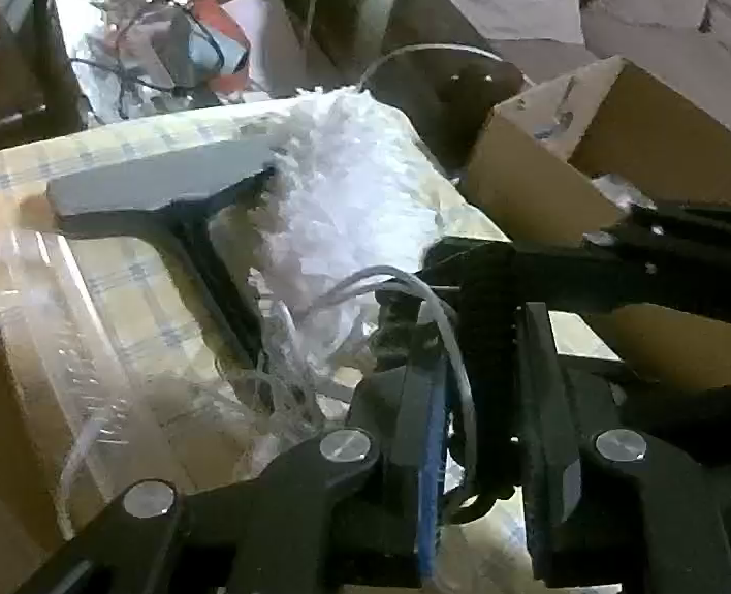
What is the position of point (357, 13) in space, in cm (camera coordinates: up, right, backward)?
(35.9, -1.8, -76.1)

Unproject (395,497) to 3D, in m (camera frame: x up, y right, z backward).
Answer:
(-0.026, 0.003, -0.081)

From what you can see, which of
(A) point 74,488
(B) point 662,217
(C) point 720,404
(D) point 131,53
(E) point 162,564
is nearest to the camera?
(E) point 162,564

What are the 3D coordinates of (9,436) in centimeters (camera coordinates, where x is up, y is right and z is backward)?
(-7.2, -16.7, -26.2)

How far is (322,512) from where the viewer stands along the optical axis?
7.6 cm

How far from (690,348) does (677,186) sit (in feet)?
0.85

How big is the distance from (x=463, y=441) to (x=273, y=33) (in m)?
0.82

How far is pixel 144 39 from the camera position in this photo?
2.314 feet

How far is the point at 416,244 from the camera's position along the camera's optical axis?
0.35m

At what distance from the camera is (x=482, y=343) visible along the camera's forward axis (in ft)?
0.40

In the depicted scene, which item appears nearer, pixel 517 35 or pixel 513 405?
pixel 513 405

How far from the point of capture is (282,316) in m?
0.31

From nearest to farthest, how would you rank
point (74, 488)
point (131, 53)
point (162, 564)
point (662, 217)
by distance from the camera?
1. point (162, 564)
2. point (662, 217)
3. point (74, 488)
4. point (131, 53)

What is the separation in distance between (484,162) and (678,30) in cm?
137.5

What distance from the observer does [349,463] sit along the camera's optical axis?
0.275 feet

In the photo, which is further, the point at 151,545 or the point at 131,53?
the point at 131,53

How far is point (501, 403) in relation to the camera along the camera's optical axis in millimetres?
119

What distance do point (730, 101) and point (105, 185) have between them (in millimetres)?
1425

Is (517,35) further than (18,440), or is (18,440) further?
(517,35)

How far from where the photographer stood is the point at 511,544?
0.30 meters

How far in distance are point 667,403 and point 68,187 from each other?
1.036ft

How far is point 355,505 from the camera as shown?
8.1cm
